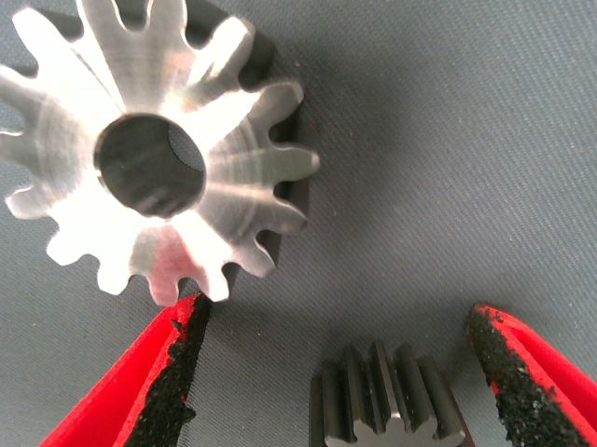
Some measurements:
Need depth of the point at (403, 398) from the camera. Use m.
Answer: It's roughly 0.092 m from the lens.
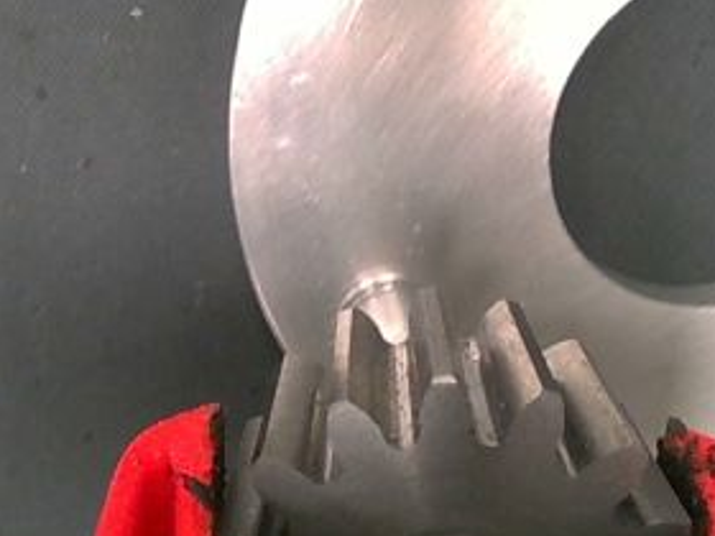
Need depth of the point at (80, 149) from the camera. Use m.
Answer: It's roughly 0.139 m from the lens.
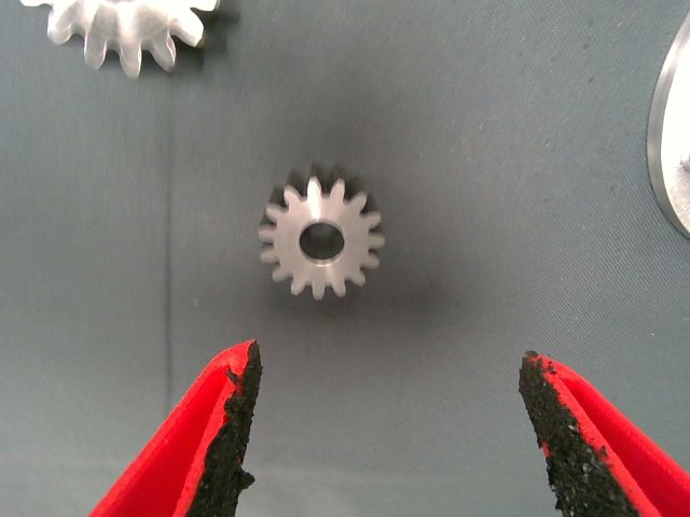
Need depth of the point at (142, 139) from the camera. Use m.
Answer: It's roughly 0.148 m from the lens.
